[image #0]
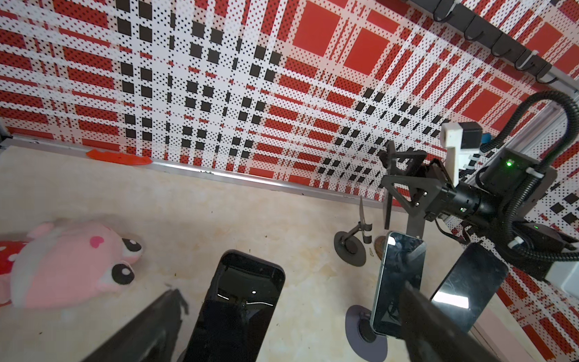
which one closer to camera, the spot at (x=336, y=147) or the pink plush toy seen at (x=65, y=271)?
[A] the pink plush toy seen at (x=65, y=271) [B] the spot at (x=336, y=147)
A
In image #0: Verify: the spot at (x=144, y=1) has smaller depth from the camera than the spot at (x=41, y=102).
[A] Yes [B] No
A
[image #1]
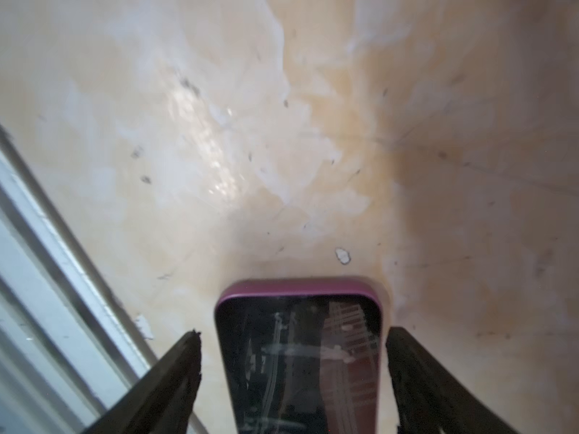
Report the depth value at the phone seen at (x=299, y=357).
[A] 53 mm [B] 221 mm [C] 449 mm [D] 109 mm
D
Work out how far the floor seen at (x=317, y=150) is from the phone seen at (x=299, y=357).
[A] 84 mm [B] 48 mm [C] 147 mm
A
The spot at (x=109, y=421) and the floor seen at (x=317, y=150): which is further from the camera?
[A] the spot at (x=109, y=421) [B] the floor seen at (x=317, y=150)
B
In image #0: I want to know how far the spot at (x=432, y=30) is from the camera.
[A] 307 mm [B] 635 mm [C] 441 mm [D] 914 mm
C
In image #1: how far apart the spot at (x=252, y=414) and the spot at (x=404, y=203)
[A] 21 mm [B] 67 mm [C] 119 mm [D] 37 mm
C
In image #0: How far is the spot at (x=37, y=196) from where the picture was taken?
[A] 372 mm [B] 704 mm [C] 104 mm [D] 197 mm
A
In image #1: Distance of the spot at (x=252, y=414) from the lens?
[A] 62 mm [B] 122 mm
B
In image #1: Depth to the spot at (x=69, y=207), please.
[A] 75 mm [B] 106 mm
B
